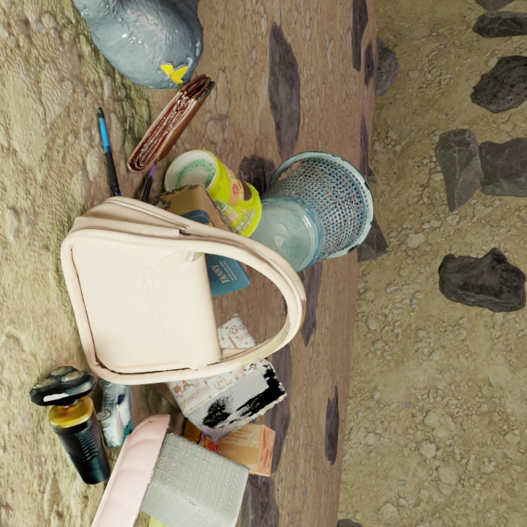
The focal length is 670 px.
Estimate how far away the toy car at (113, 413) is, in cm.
73.9
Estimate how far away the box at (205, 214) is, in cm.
87.4
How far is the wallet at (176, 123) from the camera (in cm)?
80.5
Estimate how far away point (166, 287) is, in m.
0.625
